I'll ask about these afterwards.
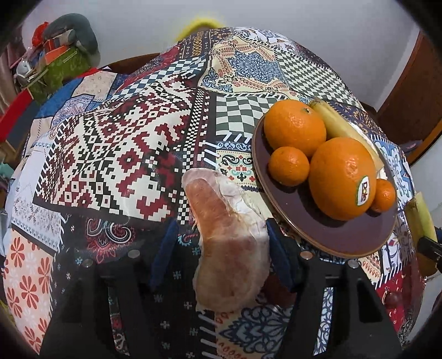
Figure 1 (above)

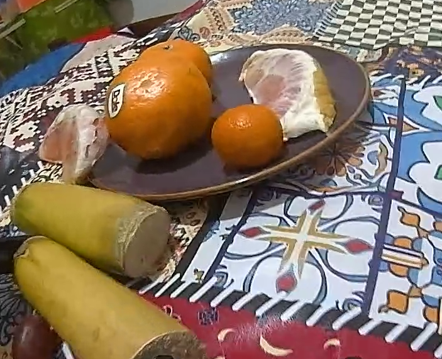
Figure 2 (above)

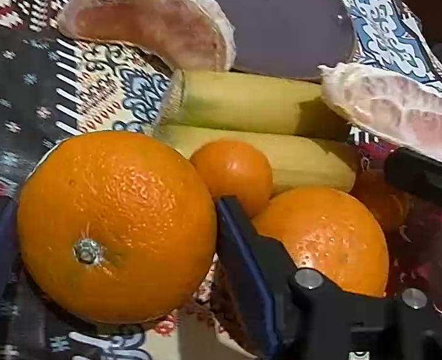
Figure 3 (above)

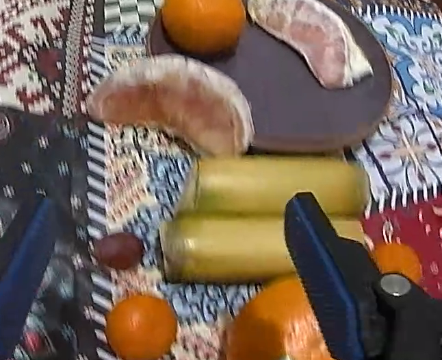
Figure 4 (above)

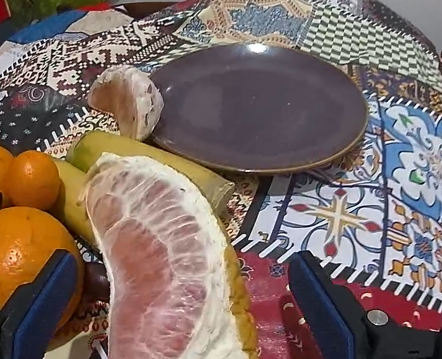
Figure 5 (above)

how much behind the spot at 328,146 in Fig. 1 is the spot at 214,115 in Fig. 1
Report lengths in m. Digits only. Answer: 0.080
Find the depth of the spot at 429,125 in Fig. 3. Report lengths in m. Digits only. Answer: 0.168
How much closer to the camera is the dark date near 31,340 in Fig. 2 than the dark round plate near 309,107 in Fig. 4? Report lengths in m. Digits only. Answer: 0.156
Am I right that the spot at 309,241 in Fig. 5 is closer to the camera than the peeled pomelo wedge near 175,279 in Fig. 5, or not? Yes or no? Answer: No
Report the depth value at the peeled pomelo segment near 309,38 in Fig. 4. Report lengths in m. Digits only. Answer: 0.323
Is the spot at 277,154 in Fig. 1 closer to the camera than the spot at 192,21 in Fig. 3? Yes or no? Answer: Yes
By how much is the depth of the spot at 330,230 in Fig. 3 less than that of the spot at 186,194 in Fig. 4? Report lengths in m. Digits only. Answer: 0.088
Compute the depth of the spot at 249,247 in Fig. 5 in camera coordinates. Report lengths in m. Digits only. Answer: 0.162
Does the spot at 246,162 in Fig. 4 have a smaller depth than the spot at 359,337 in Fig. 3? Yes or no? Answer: No
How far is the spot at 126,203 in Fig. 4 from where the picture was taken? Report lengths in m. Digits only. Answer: 0.234
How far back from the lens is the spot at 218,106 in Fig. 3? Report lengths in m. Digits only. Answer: 0.185
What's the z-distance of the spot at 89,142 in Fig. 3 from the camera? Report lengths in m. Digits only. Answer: 0.106
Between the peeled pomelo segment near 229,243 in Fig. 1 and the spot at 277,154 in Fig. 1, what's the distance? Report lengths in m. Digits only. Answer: 0.074
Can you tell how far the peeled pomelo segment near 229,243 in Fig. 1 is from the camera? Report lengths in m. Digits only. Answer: 0.101
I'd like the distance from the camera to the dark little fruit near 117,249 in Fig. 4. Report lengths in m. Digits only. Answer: 0.205
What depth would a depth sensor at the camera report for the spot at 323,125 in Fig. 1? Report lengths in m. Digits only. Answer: 0.135
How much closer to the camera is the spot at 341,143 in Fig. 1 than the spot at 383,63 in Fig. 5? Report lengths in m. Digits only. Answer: 0.266
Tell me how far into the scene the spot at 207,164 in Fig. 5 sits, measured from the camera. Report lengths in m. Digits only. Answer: 0.189
